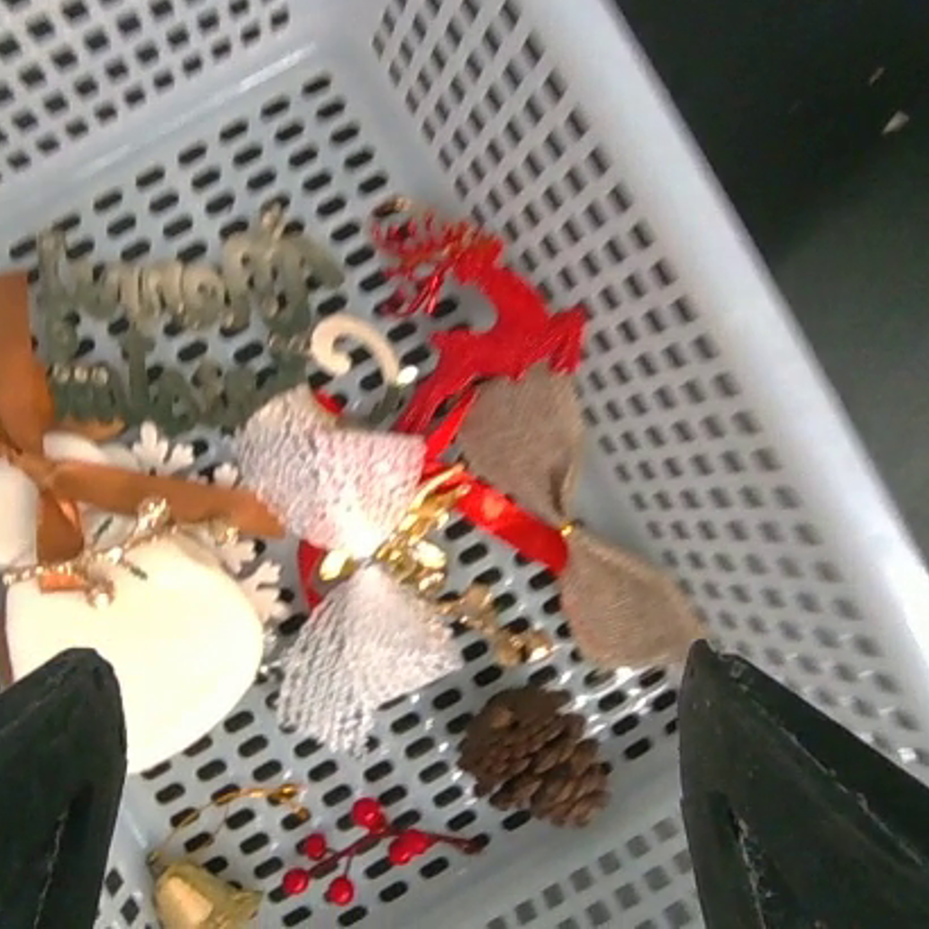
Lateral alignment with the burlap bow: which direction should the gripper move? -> right
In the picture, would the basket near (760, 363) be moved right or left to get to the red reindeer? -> left
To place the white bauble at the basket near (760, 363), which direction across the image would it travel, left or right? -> right
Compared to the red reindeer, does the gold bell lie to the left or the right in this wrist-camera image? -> left
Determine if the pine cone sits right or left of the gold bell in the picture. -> right
